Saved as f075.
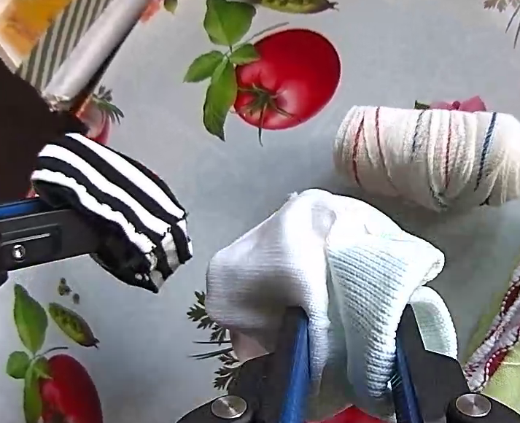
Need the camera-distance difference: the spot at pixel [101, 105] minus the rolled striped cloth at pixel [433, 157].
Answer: Roughly 0.151 m
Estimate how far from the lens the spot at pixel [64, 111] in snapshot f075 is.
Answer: Roughly 0.353 m
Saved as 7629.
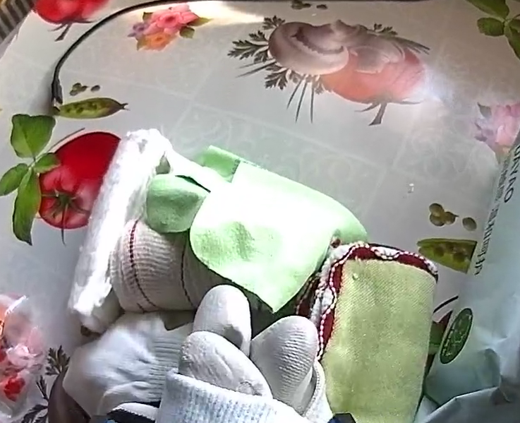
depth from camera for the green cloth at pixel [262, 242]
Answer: Roughly 0.158 m
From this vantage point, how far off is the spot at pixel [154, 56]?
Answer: Roughly 0.285 m
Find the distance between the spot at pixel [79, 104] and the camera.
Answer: Roughly 0.277 m
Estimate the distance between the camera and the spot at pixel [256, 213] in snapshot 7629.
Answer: Roughly 0.162 m
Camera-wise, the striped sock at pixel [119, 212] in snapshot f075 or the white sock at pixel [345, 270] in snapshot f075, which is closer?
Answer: The white sock
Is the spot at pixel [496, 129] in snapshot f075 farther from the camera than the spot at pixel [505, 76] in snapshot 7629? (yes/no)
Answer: No
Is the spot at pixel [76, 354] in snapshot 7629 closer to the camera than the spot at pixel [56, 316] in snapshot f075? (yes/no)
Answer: Yes
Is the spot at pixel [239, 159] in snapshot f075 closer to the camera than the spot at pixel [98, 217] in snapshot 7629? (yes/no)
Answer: No
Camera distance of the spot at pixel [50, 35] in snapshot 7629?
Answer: Roughly 0.301 m
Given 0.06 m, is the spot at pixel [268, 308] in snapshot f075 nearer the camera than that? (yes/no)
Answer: No
